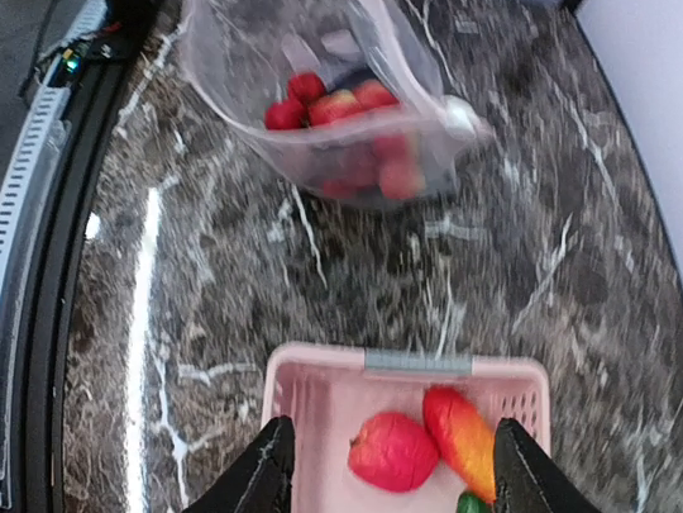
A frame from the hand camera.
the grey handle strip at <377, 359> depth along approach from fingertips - 15.8 centimeters
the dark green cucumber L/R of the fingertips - Right
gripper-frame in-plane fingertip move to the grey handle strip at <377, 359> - 1.2 centimeters to the left; 12.4 centimeters down
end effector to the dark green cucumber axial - 11.2 centimeters
